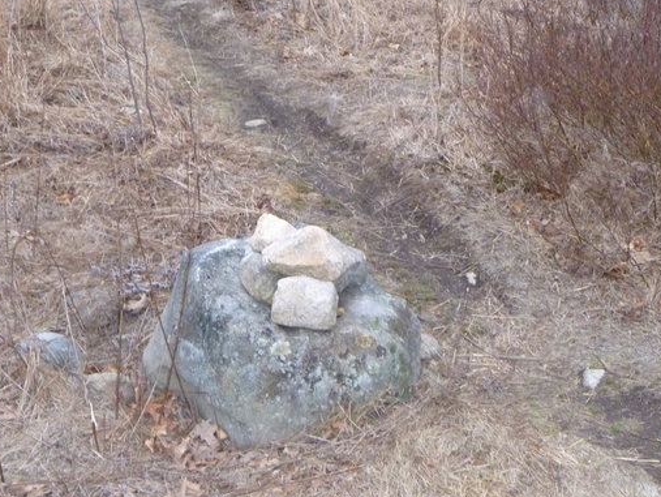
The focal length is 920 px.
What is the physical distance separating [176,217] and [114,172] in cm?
62

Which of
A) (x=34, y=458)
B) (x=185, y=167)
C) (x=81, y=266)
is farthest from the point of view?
(x=185, y=167)

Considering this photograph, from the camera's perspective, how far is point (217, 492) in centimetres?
314

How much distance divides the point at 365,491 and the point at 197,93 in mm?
3901

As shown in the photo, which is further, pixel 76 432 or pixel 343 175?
pixel 343 175

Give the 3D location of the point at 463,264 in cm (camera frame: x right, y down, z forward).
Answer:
(67, 8, 466)

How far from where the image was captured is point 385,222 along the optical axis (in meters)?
5.07

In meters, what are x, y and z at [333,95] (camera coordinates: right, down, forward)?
(0.02, -1.06, 6.41)

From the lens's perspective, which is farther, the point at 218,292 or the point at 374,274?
the point at 374,274

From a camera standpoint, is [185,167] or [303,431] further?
[185,167]

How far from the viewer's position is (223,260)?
11.8ft

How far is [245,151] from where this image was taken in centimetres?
563

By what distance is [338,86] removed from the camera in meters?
6.53

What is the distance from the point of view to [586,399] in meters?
3.71

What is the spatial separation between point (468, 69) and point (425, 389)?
3348mm

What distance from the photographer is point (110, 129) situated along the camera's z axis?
554 cm

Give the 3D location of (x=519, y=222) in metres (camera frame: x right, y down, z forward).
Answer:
(1.00, -0.14, 4.91)

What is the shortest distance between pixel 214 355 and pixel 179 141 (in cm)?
243

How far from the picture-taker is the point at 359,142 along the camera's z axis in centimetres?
582

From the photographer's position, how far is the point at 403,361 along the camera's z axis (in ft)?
11.5

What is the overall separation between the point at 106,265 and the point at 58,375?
0.96 meters

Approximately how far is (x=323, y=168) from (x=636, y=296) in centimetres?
208

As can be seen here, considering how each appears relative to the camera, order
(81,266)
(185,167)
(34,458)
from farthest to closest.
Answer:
1. (185,167)
2. (81,266)
3. (34,458)
